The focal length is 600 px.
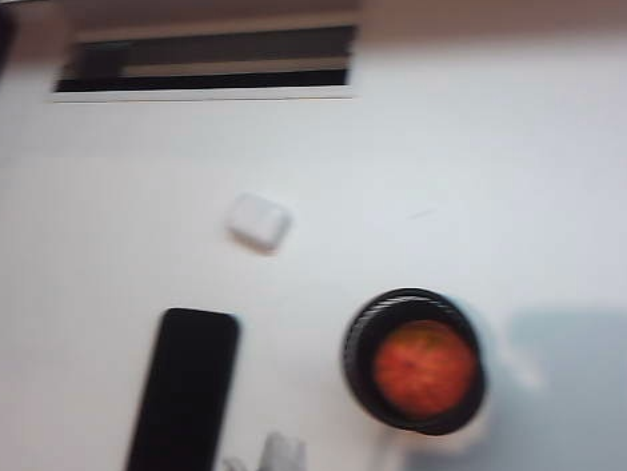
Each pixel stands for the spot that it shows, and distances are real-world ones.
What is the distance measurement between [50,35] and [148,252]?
362mm

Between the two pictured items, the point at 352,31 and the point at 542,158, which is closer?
the point at 542,158

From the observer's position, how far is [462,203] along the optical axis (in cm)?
52.1

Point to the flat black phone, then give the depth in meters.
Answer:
(183, 403), 0.524 meters

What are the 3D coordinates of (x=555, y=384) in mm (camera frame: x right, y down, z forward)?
(178, 110, 447)

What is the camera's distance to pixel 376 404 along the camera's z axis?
1.320 ft

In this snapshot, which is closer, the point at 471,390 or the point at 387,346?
the point at 471,390

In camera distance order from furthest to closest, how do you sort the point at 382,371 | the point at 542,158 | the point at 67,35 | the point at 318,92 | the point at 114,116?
the point at 67,35
the point at 114,116
the point at 318,92
the point at 542,158
the point at 382,371

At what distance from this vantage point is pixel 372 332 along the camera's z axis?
0.425 metres

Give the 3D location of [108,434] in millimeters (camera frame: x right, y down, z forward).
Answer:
(-187, 181, 548)

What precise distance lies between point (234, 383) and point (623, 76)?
421 mm

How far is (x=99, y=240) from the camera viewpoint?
632 millimetres

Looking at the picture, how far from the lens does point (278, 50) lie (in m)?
0.650

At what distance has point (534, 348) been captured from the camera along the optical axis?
1.511 ft

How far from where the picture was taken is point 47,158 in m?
0.700

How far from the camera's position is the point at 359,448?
47.3 centimetres

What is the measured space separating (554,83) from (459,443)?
31.6 cm

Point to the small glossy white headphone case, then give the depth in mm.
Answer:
(259, 220), 558 mm

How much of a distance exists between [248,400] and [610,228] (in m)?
0.324
